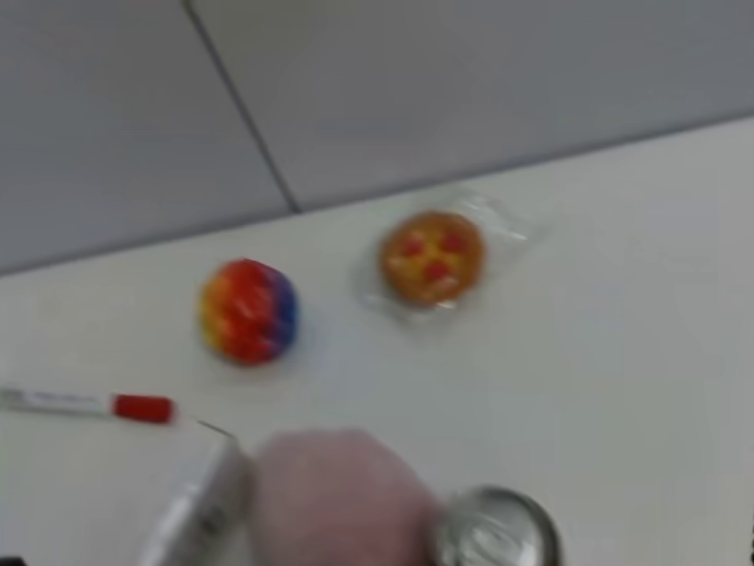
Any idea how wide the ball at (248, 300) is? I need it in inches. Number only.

2.5

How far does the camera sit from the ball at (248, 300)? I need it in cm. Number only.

57.9

